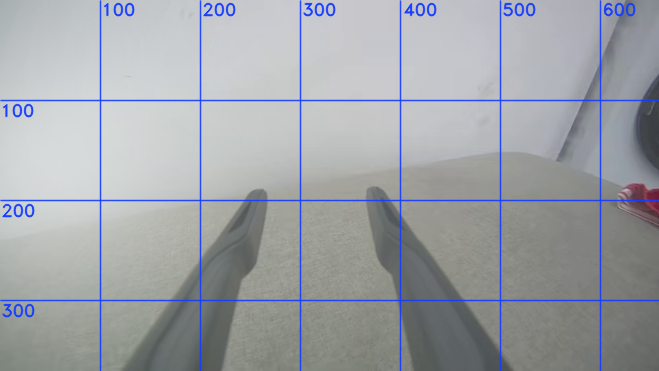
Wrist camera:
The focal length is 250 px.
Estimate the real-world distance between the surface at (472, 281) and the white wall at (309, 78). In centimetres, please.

44.4 centimeters

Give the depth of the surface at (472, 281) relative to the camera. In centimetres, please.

23.3 centimeters

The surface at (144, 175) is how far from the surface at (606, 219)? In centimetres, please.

74.5 centimeters

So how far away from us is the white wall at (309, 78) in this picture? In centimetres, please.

51.2 centimeters

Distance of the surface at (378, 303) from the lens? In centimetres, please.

21.2 centimeters

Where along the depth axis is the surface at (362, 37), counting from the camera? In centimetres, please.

51.8 centimeters

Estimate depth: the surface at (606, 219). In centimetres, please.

32.2 centimeters

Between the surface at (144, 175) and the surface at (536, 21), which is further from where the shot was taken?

the surface at (536, 21)

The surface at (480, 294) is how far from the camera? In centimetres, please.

22.0 centimeters

